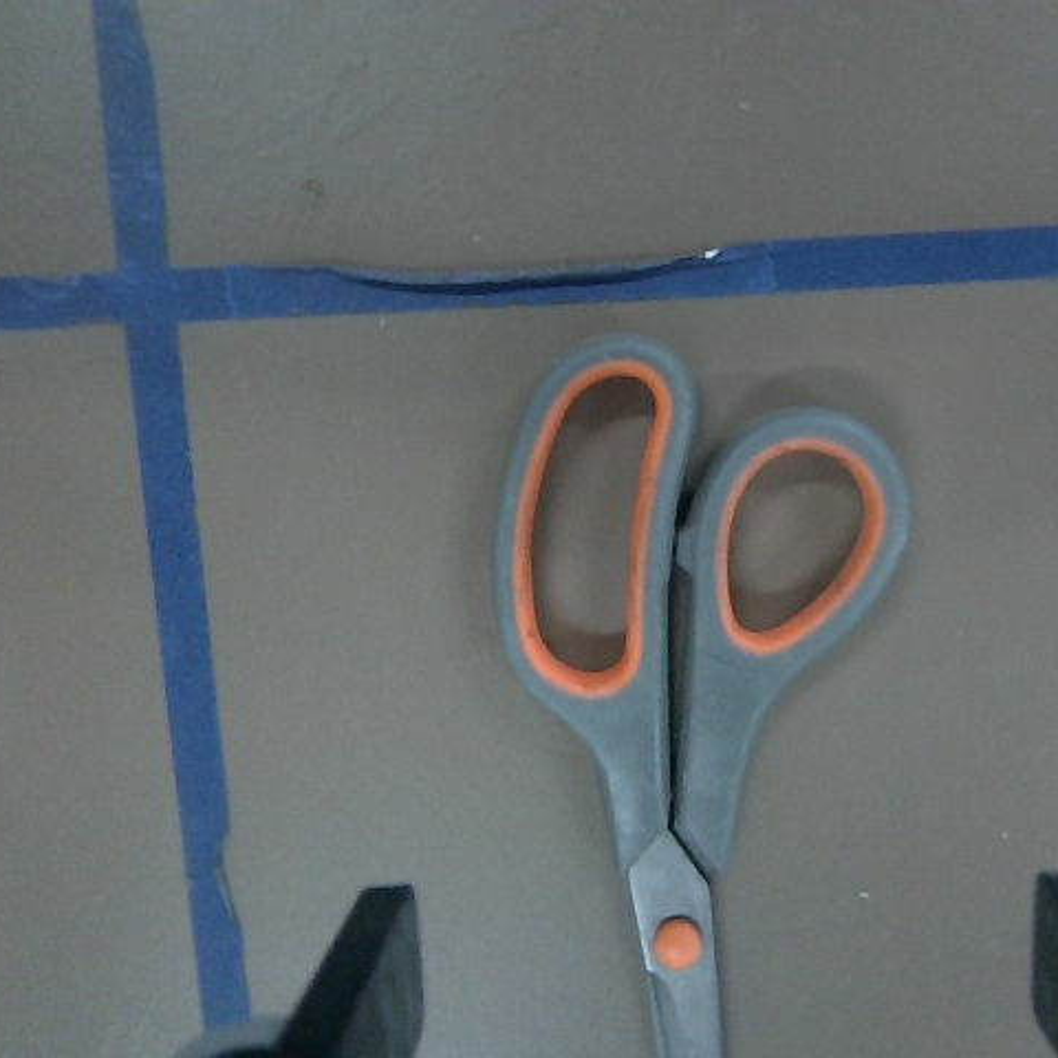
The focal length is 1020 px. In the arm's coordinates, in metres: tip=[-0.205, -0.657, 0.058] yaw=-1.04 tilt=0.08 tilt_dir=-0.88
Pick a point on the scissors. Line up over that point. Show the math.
Scissors: at (675, 825)
Going straight down, the gripper lands at: (689, 805)
Offset right in the picture ≈ -0.003 m
Offset up in the picture ≈ -0.005 m
Picture right, in the arm's axes = (cos(yaw), sin(yaw)) = (cos(-1.04), sin(-1.04)) = (0.506, -0.862)
Picture up, in the arm's axes = (-sin(yaw), cos(yaw)) = (0.862, 0.506)
Move = offset right * picture right + offset up * picture up = -0.003 * (0.506, -0.862) + (-0.005) * (0.862, 0.506) = (-0.006, 0.000) m
Target = tip + move = (-0.205, -0.657) + (-0.006, 0.000) = (-0.211, -0.657) m
Length of the move = sqrt((-0.006)^2 + 0.000^2) = 0.006 m
Lined up already (within 0.02 m)? 0.006 < 0.02, so yes
